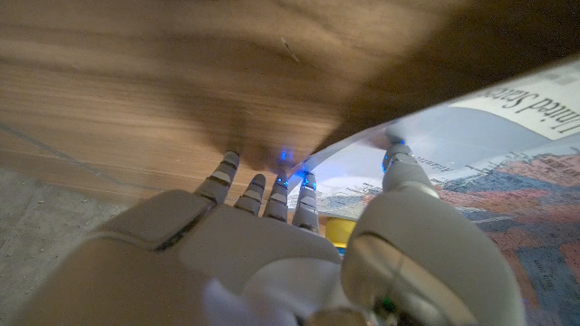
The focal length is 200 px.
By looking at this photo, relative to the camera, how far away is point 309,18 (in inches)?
3.02

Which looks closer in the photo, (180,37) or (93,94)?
(180,37)

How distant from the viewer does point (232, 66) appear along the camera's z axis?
0.328 ft

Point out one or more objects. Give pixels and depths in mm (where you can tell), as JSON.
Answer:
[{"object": "table", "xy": [181, 81], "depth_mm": 114}, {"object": "printed map", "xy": [508, 158]}]

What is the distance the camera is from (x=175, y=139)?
0.581 ft

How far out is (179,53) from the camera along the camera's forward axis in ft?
0.321

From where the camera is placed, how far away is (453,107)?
97mm

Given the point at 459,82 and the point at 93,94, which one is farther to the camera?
the point at 93,94

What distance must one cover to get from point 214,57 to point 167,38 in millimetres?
21

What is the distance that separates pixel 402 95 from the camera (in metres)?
0.102

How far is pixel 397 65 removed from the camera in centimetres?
8.8

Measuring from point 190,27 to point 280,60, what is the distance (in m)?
0.040

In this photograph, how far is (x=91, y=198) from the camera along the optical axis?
51.3 centimetres

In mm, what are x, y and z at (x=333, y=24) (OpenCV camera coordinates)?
(16, -52, 77)

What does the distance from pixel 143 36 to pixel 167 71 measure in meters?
0.018

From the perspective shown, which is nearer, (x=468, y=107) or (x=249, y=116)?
(x=468, y=107)

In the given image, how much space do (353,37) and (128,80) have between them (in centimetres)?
12.7

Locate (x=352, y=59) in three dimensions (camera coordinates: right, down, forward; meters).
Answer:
(0.026, -0.045, 0.089)
